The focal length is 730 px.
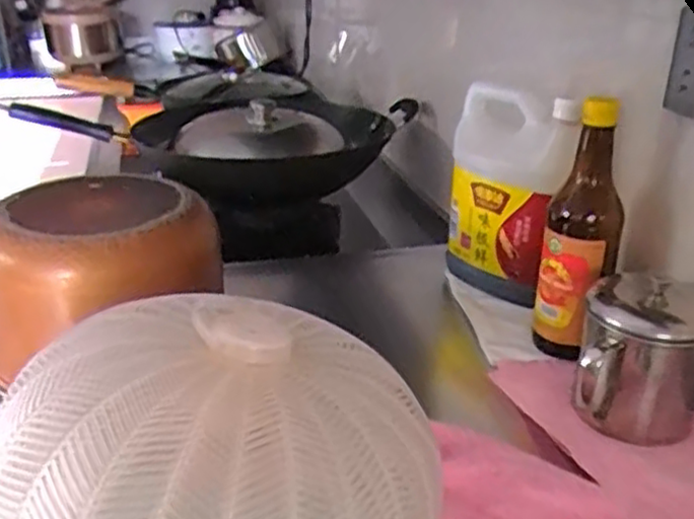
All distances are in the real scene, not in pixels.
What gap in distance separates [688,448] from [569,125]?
12.43 inches

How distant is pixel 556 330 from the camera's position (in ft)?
2.234

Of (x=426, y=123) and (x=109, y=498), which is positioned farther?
(x=426, y=123)

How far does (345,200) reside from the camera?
1.214 meters

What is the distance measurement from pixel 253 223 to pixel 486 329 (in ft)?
1.833

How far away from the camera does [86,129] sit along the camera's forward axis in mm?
1079

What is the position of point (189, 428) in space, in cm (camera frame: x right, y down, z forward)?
(-6.6, 7.1, 30.7)

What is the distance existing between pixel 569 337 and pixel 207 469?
454 millimetres

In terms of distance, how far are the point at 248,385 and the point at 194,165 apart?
0.739m

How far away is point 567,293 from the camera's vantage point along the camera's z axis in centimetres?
66.7

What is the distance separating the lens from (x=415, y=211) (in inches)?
62.47

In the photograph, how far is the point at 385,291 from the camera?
97.0 centimetres

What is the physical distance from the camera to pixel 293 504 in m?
0.301

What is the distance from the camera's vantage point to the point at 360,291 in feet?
3.200

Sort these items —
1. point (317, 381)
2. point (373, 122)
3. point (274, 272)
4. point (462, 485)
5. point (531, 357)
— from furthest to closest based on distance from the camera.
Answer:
point (373, 122), point (274, 272), point (531, 357), point (462, 485), point (317, 381)

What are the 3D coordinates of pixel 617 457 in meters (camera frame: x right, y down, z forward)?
(0.206, 0.151, 0.557)

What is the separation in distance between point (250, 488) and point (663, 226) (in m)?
0.518

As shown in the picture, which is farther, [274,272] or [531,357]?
[274,272]

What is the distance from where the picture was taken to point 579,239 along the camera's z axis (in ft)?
2.151

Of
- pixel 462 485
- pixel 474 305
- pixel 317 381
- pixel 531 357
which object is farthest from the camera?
pixel 474 305

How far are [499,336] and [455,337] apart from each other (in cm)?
9.7

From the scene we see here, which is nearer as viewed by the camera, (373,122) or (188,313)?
(188,313)

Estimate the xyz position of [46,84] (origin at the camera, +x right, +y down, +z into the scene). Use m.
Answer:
(-1.002, -0.583, 2.432)
